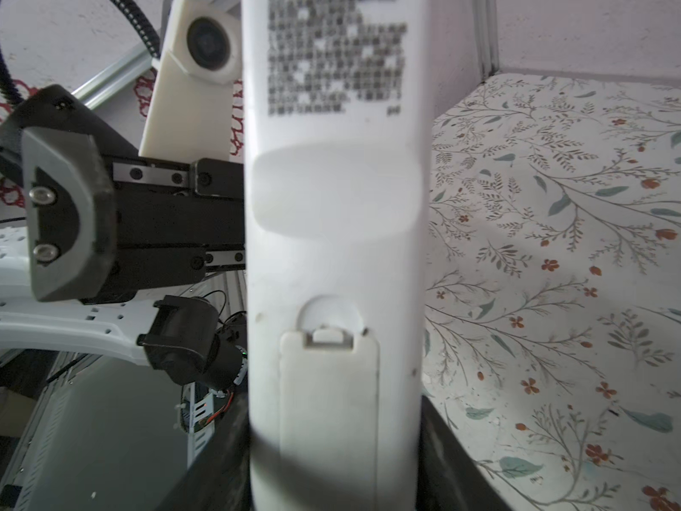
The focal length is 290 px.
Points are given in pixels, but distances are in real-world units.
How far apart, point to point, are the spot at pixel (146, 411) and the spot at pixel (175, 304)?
25.8 centimeters.
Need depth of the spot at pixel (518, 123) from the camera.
50.8 centimeters.
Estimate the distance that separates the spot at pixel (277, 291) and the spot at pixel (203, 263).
12.7 centimeters.
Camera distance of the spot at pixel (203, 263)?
17.4 centimeters.
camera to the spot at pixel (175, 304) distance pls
36.0 centimeters.
